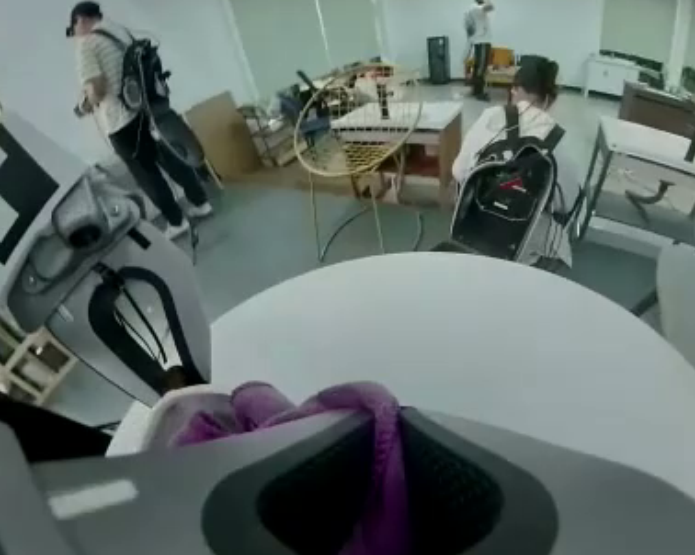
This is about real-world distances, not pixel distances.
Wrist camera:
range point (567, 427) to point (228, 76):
398.0 centimetres
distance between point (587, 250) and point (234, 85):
384.3 centimetres
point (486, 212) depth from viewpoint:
96.8 centimetres
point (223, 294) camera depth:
147.2 centimetres
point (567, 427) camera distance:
13.3 centimetres
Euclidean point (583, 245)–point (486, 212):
60.8 centimetres
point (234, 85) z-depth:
292.1 centimetres
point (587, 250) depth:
102.9 centimetres
